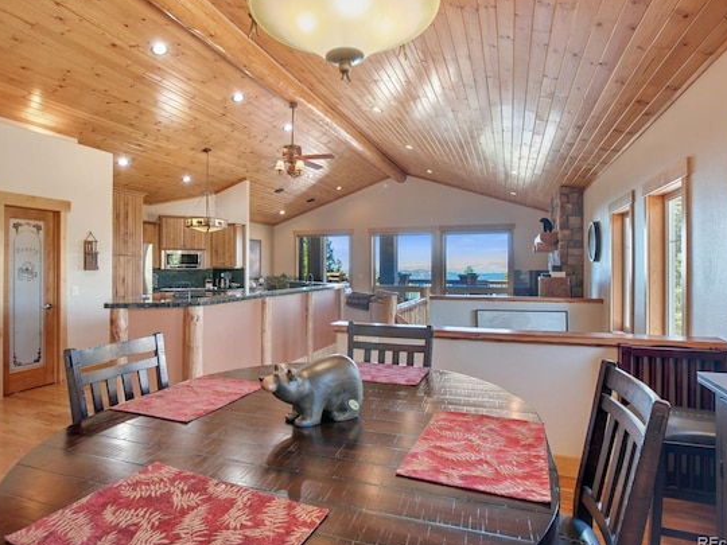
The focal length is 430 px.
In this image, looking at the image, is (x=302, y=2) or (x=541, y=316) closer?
(x=302, y=2)

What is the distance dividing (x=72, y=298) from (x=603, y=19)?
18.2ft

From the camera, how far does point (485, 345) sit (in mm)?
2787

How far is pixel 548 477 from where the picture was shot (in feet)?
3.50

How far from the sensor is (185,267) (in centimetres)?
828

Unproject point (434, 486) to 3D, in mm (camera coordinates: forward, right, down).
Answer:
(1024, 165, 502)

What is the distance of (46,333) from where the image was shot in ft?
15.5

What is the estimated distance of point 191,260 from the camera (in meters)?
8.39

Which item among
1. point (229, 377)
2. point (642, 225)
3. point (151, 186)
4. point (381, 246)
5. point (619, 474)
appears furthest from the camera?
point (381, 246)

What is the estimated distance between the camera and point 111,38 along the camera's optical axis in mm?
3729

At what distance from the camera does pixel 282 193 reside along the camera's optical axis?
30.2 ft

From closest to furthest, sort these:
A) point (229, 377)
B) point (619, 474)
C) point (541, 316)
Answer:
point (619, 474), point (229, 377), point (541, 316)

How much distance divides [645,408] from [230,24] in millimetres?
4153

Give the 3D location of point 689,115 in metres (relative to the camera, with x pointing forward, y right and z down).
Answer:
(2.78, 2.07, -1.00)

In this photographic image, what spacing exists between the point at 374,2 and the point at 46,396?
4938mm

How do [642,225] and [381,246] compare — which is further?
[381,246]

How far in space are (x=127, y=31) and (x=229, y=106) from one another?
1778mm

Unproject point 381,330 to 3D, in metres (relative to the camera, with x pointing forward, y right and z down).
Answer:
(2.33, 0.10, 0.31)

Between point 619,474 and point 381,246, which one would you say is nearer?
point 619,474

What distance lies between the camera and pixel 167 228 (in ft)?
26.0

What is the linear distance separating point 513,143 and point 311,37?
3837 millimetres

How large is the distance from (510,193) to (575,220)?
199cm

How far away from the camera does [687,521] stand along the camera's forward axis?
224cm
